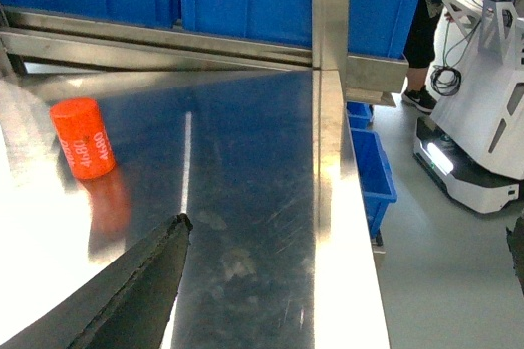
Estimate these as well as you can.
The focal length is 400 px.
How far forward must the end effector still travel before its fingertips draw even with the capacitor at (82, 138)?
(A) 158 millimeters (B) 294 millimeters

(B) 294 millimeters

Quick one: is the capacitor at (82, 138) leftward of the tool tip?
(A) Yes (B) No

(A) Yes

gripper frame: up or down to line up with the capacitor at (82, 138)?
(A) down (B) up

(A) down

